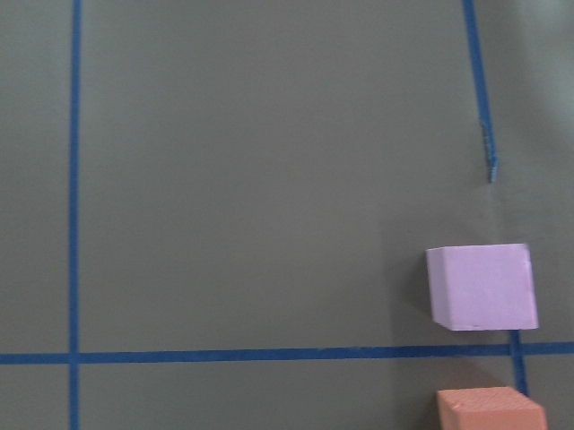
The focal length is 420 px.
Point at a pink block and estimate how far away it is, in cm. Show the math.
Location: (481, 284)
Endpoints: (431, 290), (533, 285)
Span in pixels = sqrt((533 - 431)^2 + (290 - 285)^2) = 102 px
Actual span: about 7.6 cm
Distance = focal length * actual span / span in pixels = 420 * 7.6 / 102 = 31.3 cm
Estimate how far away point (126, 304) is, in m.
0.399
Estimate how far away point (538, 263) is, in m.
0.361
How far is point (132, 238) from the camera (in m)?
0.406
